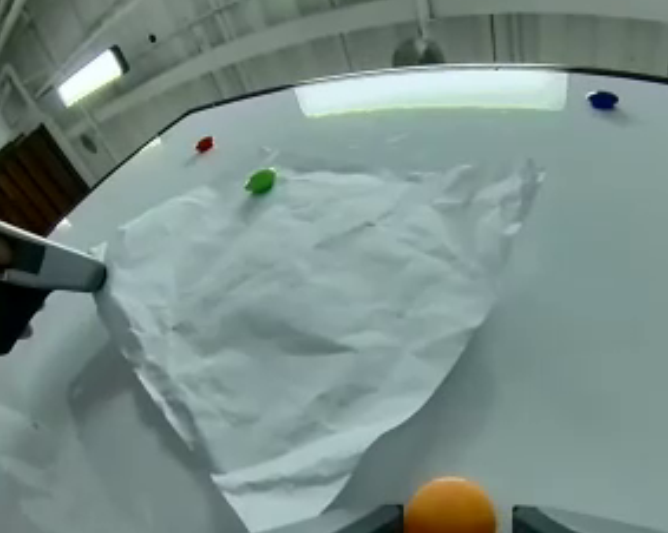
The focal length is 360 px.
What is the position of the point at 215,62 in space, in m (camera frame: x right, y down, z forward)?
(-0.730, -1.170, 2.056)

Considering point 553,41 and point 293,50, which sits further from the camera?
point 293,50

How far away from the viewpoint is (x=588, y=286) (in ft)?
0.44

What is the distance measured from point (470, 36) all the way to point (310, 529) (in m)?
1.73

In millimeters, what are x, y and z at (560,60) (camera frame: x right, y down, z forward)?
(859, -905, 1198)

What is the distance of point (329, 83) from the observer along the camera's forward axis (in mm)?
552

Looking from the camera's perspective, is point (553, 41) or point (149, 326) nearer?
point (149, 326)

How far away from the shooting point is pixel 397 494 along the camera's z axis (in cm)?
10.9

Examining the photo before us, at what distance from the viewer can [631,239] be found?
0.14 metres

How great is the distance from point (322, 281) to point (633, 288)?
15.7cm

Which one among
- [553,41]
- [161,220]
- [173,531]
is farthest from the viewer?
[553,41]

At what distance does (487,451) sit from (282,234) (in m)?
0.19

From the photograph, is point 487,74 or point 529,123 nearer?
point 529,123

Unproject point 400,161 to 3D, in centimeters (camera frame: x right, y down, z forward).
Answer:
(4.8, -8.3, 27.6)

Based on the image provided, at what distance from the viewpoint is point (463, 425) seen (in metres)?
0.12

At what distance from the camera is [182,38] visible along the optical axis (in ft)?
6.68

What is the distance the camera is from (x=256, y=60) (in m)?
1.92

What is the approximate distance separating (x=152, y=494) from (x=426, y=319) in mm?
149

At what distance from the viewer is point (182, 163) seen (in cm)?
48.6

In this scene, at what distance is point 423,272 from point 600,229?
0.10m

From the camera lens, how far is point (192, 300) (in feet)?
0.76

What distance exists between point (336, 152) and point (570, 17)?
1.44m

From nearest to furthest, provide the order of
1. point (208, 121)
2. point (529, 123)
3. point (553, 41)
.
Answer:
point (529, 123) < point (208, 121) < point (553, 41)
